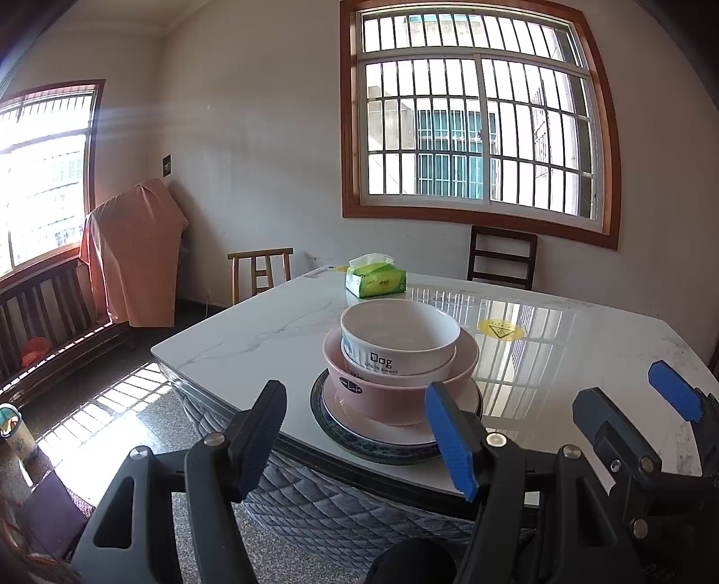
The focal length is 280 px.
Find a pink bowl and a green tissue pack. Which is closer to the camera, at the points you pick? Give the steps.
Pink bowl: pixel (388, 404), depth ≈ 20.6 cm
Green tissue pack: pixel (373, 274), depth ≈ 66.5 cm
Depths: 20.6 < 66.5
Answer: pink bowl
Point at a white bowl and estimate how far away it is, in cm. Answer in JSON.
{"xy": [388, 335], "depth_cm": 29.4}
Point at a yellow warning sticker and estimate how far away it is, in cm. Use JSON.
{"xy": [493, 327], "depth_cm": 50.8}
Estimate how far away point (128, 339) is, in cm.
173.8
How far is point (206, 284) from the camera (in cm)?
213.2
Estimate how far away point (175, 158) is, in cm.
181.2
